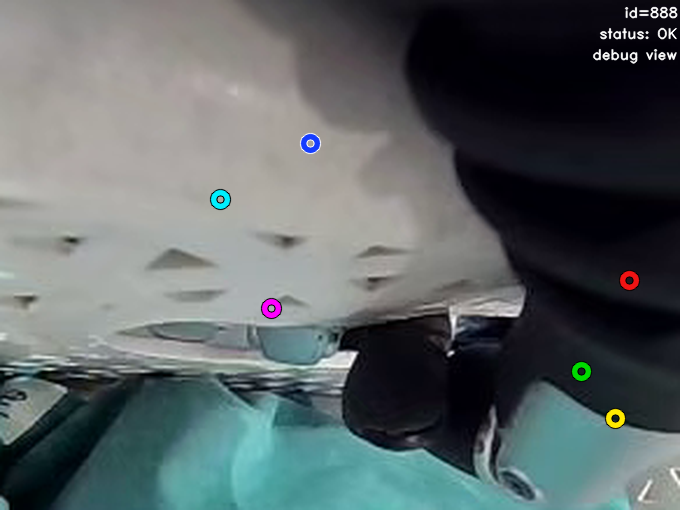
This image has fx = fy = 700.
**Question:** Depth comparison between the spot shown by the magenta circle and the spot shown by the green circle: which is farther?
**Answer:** spot shown by the magenta circle

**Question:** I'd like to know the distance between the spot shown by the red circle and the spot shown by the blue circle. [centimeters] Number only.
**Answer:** 3.3

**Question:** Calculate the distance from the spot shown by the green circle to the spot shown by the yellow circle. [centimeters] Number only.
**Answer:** 0.9

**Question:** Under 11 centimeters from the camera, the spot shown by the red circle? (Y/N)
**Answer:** Y

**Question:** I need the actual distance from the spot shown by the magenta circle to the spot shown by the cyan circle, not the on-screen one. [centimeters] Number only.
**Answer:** 3.7

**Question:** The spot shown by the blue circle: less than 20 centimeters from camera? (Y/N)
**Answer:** Y

